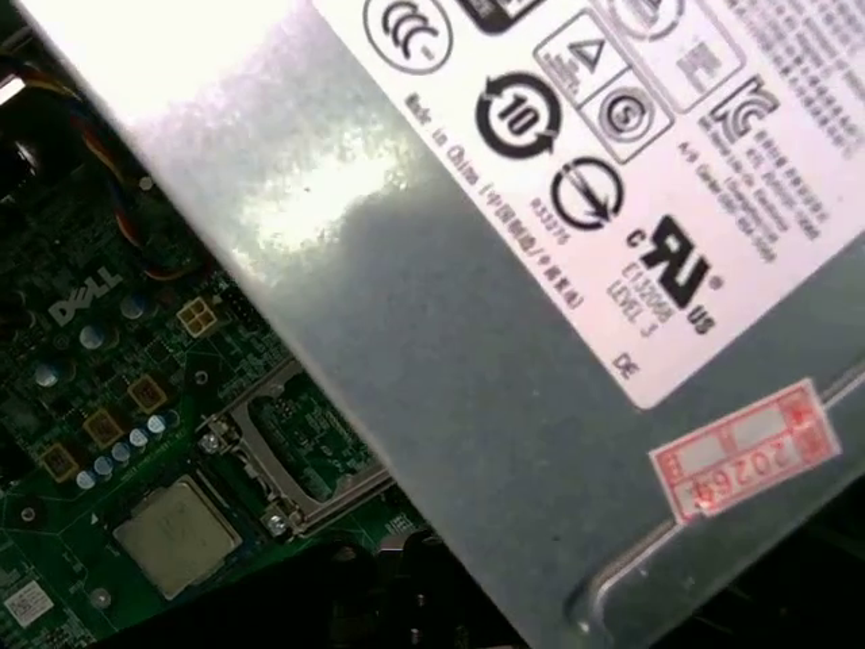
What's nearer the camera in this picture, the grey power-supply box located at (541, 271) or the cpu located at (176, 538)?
The grey power-supply box

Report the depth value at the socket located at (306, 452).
About 18.5 centimeters

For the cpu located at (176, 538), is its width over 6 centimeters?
No

